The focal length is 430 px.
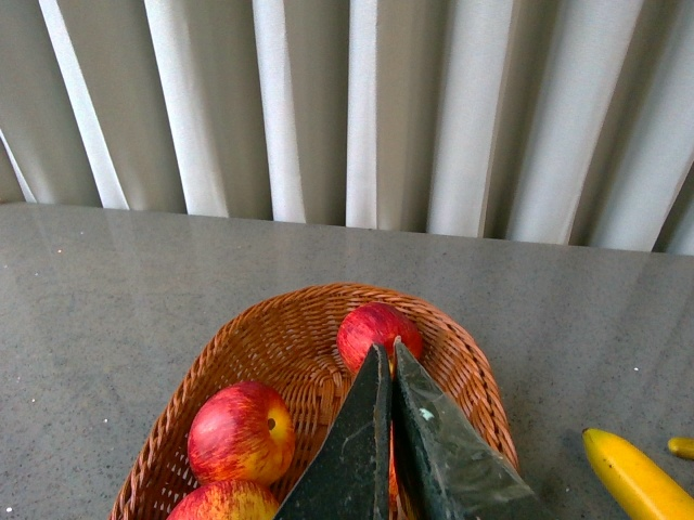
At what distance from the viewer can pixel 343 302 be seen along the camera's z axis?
1.391ft

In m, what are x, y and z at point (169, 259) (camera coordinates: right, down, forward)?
(-0.249, -0.009, 0.607)

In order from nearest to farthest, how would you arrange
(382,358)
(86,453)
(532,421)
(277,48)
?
(382,358) < (86,453) < (532,421) < (277,48)

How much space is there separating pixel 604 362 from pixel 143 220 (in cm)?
68.3

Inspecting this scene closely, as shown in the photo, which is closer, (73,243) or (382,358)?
(382,358)

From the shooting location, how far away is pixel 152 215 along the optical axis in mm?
735

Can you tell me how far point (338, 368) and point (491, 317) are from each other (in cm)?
20.3

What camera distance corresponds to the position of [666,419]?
1.247ft

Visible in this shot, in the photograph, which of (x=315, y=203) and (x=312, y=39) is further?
(x=315, y=203)

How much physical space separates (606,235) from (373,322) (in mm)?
498

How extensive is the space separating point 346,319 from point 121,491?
0.20 m

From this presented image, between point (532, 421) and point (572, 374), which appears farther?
point (572, 374)

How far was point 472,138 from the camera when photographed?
1.916 ft

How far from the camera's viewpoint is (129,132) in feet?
2.14

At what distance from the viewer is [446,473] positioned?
0.204 ft

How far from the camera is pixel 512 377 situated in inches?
16.58

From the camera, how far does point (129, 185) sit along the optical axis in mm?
693

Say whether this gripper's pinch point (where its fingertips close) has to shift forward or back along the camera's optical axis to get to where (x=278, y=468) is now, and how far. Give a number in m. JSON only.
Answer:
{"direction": "forward", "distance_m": 0.174}

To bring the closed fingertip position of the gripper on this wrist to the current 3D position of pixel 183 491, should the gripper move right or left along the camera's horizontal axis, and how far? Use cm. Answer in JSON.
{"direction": "left", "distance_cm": 11.5}

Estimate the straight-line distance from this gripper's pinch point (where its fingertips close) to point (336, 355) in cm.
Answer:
33.2

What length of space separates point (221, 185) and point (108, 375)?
1.138 feet

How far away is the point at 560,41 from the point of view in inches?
20.65

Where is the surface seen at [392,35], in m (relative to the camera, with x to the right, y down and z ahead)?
(0.055, -0.281, 0.522)

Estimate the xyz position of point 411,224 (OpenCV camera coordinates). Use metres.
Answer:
(0.105, -0.067, 0.698)

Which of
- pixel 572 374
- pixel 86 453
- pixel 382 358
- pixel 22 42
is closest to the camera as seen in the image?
pixel 382 358

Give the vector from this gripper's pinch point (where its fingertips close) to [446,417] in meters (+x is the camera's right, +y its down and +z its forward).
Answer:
(0.008, 0.004, -0.028)

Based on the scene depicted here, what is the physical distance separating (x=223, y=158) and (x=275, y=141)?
0.299 ft
